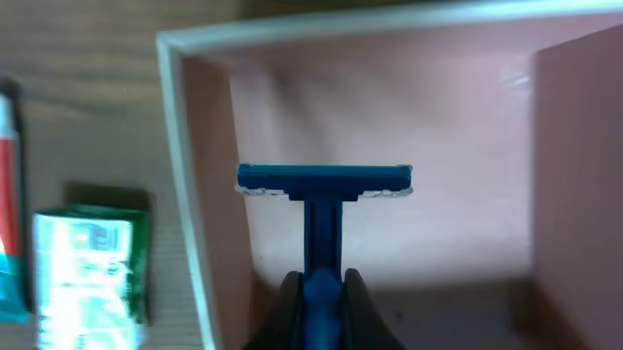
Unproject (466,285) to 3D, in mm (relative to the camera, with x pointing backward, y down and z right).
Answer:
(-218, 76, 106)

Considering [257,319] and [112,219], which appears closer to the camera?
[112,219]

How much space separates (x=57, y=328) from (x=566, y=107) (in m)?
0.313

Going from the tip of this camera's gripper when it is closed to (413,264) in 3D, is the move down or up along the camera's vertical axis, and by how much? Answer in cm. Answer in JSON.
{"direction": "down", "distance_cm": 2.7}

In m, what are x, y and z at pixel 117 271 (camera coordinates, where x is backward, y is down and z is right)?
(-0.178, 0.055, -0.112)

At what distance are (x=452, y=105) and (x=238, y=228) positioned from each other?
156 mm

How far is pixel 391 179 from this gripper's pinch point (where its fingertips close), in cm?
4.3

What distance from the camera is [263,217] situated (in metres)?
0.204

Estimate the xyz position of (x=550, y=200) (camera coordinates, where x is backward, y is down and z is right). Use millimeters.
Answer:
(-192, 16, 146)

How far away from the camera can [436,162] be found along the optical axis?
0.665 feet

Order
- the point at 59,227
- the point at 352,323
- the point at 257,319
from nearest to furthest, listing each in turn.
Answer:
1. the point at 352,323
2. the point at 59,227
3. the point at 257,319

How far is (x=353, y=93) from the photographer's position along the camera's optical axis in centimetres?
19.4

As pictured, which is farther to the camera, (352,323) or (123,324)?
(123,324)

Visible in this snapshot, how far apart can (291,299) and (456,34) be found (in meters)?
0.186

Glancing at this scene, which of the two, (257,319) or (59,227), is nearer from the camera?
(59,227)

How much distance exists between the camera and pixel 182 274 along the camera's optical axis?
0.209m

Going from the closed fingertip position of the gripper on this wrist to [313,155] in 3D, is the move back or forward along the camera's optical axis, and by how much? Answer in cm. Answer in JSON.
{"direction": "forward", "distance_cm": 10.3}

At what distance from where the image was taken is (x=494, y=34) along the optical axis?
0.189 meters

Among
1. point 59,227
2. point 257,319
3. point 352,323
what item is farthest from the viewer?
point 257,319

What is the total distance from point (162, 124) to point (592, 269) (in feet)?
0.846

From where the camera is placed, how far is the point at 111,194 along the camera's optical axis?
7.81 inches

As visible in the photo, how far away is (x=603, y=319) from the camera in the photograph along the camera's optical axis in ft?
0.544

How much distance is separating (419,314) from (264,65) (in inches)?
7.70

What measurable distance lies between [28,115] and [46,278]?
0.098 meters

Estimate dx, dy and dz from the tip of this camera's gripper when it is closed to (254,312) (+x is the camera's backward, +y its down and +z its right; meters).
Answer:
(-0.117, 0.059, -0.039)

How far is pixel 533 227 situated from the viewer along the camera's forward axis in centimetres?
21.0

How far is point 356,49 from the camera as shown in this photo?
189mm
